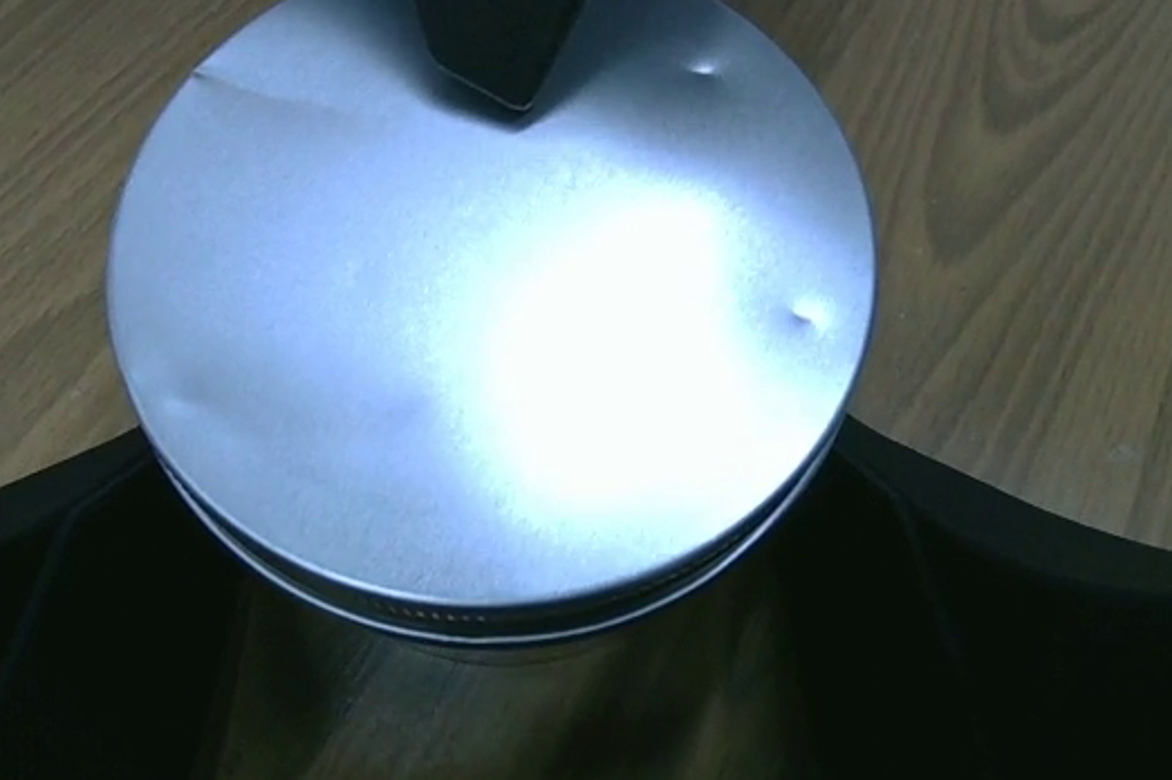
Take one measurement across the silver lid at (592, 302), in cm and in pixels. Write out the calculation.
Physical size ≈ 7.7 cm
Endpoints: (108, 298), (872, 305)
Apparent size = √((872 − 108)² + (305 − 298)²) = 764 px
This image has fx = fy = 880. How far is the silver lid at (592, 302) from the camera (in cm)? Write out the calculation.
Distance from the camera = focal length × physical size / apparent size = 880 × 7.7 / 764 = 8.9 cm
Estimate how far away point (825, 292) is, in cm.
8.9
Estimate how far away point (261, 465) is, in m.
0.080
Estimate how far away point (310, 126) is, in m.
0.097
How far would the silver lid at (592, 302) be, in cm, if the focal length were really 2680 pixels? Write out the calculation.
Distance from the camera = focal length × physical size / apparent size = 2680 × 7.7 / 764 = 27.0 cm
